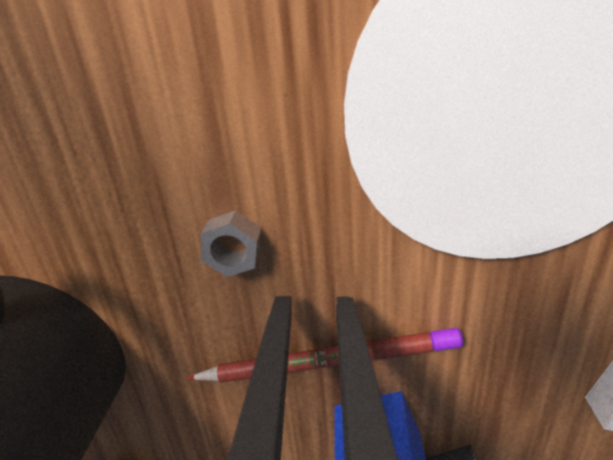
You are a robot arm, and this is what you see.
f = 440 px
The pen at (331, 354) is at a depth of 0.179 m.
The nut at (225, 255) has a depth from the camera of 0.160 m.
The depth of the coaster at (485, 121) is 0.132 m.
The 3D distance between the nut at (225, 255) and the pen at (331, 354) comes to 0.060 m.
